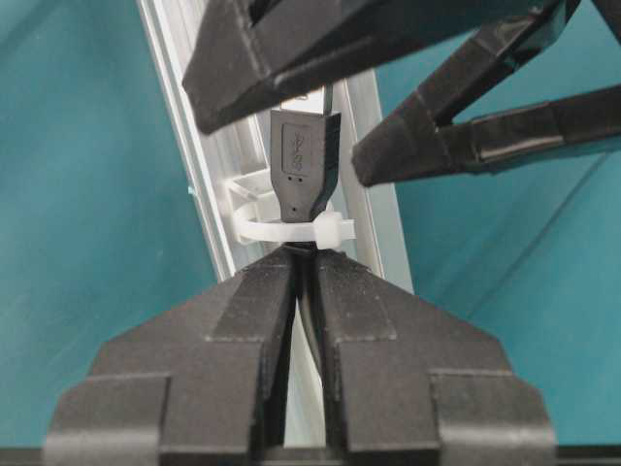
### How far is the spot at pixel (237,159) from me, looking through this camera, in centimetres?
~18.8 cm

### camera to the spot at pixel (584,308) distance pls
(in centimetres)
~29.5 cm

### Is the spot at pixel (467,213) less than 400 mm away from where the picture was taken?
yes

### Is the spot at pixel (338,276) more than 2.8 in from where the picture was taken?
yes

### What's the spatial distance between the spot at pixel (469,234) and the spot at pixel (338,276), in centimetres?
~14.6 cm

